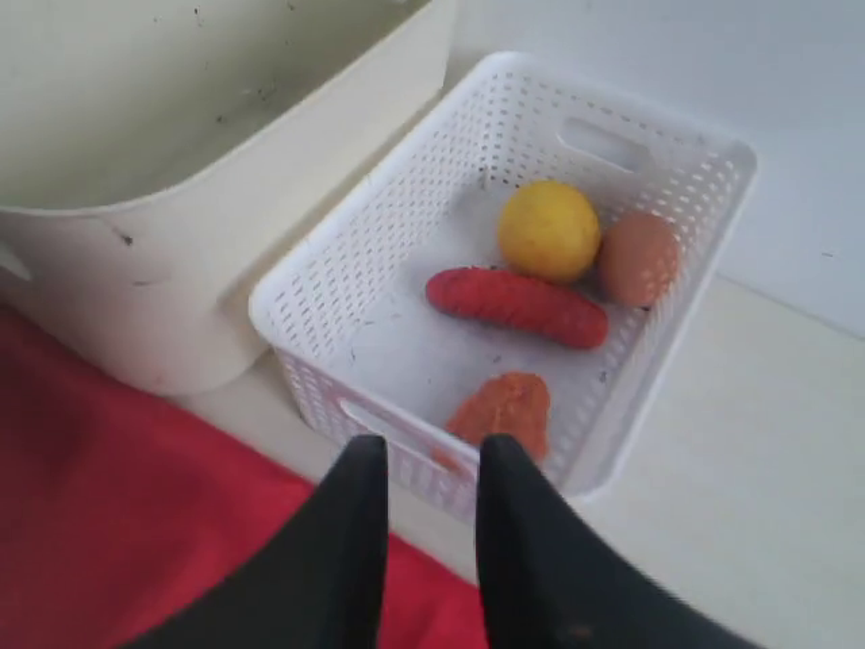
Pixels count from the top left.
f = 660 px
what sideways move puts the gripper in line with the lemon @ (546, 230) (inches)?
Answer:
About 2.5in right.
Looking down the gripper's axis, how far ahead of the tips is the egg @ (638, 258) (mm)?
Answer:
Something like 223mm.
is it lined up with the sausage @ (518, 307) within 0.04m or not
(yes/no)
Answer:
no
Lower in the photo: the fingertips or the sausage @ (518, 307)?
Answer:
In the photo, the fingertips appear lower than the sausage @ (518, 307).
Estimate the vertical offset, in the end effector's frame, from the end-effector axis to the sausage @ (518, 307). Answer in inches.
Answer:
The gripper should go 1.9in down.
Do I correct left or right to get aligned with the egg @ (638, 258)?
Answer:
That's right.
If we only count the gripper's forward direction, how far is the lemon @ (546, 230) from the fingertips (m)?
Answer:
0.225m in the pointing direction.
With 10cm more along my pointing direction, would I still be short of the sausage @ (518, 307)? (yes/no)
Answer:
yes
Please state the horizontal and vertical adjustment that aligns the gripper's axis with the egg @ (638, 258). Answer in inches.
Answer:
It's 4.3in right and 1.1in down in the gripper's frame.
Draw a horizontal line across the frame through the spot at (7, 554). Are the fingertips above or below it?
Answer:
In the frame, the fingertips are above the spot at (7, 554).
